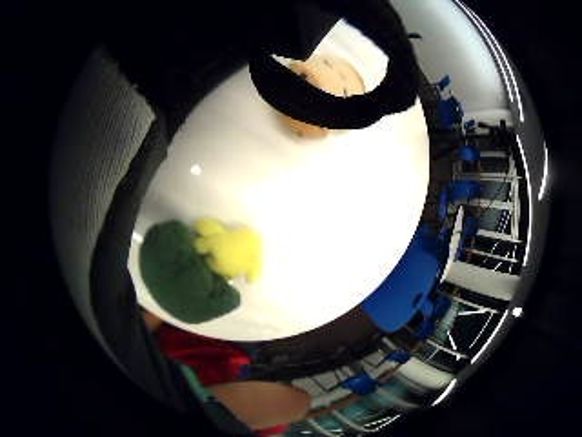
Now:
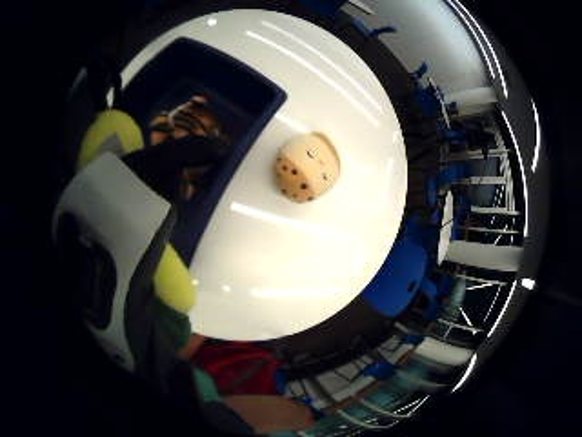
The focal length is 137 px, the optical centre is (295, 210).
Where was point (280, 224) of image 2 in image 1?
[281, 161]
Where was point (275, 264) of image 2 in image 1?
[261, 223]
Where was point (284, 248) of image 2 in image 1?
[279, 200]
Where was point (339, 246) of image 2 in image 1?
[355, 224]
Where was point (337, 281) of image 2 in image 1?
[344, 275]
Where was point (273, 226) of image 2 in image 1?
[269, 160]
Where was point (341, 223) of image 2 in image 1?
[362, 190]
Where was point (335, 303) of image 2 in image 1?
[336, 306]
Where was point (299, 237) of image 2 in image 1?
[304, 189]
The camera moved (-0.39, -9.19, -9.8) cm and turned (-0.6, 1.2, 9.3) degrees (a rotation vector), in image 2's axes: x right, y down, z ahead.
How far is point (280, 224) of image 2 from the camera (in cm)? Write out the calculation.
Same point in image 1: (281, 161)
Lens distortion: small
Without the rotation = (281, 161) rotated by (0.6, -1.2, -9.3) degrees = (270, 162)
Disparity in y = 162 - 224 = -62 px
Pixels from centre = 162 - 210 = -48 px
Depth = (focal length · move down - pixels from centre · move ahead) / disparity = (137 · (-9.19) - (-48) · (-9.8)) / (-62) = (-1259.03 - 470.4) / (-62) = -1729.43 / (-62) = 27.9 cm
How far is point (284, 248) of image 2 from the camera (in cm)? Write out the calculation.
Same point in image 1: (279, 200)
Lens distortion: small
Without the rotation = (279, 200) rotated by (0.6, -1.2, -9.3) degrees = (275, 201)
Disparity in y = 201 - 248 = -47 px
Pixels from centre = 201 - 210 = -9 px
Depth = (focal length · move down - pixels from centre · move ahead) / disparity = (137 · (-9.19) - (-9) · (-9.8)) / (-47) = (-1259.03 - 88.2) / (-47) = -1347.23 / (-47) = 28.7 cm
